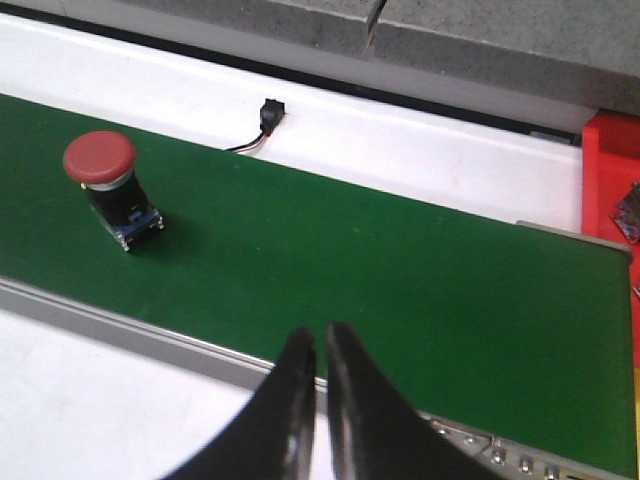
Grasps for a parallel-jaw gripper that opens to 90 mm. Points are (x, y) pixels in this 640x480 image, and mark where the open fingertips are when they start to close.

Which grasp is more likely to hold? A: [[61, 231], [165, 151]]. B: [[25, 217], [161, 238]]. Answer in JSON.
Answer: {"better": "A", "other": "slips"}

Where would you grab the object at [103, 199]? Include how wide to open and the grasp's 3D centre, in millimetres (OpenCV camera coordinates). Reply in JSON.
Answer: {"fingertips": [[64, 208], [163, 168]], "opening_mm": 58, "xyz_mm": [-121, -24, 286]}

